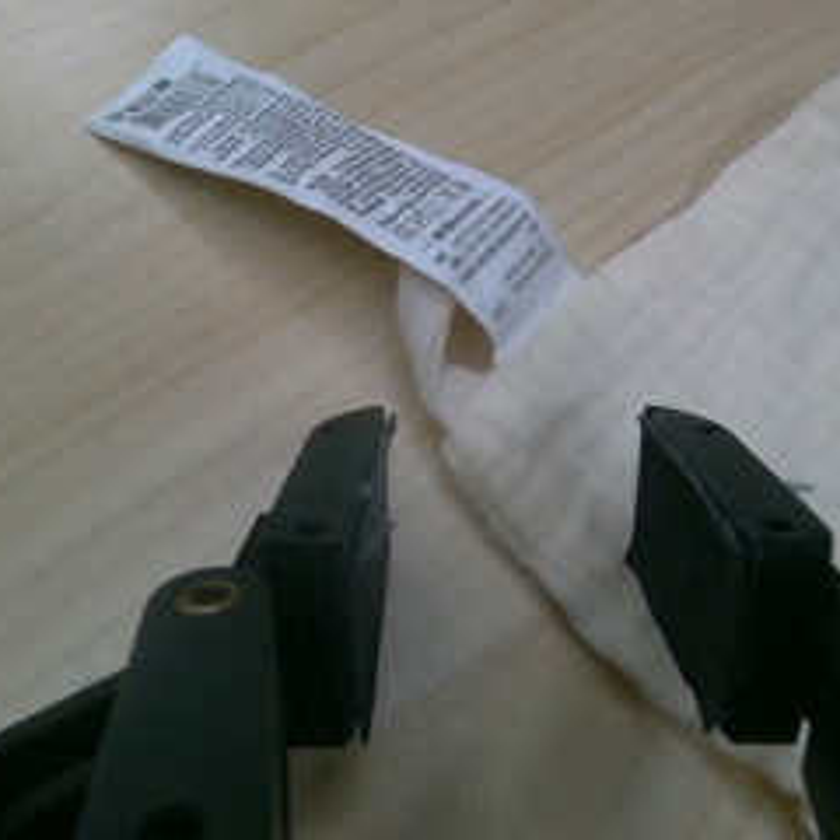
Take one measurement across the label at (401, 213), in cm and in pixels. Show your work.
True span ~ 9.0 cm
Edge pixels: (148, 74), (556, 299)
Apparent span = sqrt((556 - 148)**2 + (299 - 74)**2) = 466 px
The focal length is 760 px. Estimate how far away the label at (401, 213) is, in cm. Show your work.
Distance = focal length * true span / apparent span = 760 * 9.0 / 466 = 14.7 cm
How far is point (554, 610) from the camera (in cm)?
11.3
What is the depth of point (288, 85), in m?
0.150
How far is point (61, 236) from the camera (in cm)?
12.6
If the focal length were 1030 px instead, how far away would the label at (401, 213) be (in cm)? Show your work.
Distance = focal length * true span / apparent span = 1030 * 9.0 / 466 = 19.9 cm
